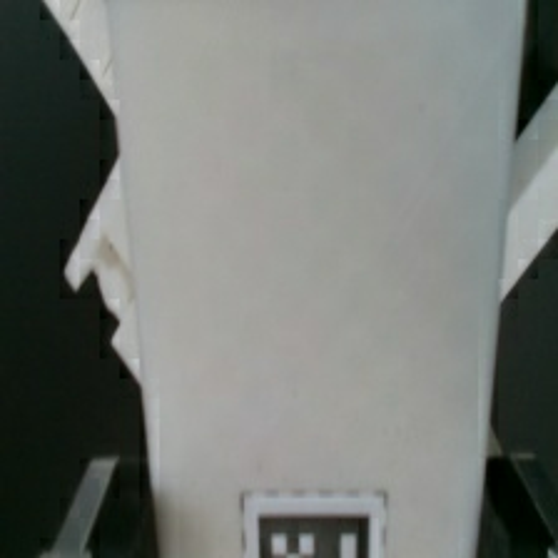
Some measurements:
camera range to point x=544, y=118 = 19.7 centimeters
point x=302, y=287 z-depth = 6.4 centimeters
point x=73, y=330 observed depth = 25.1 centimeters
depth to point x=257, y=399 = 6.7 centimeters
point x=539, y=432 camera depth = 25.0 centimeters
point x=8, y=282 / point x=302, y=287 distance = 25.2 centimeters
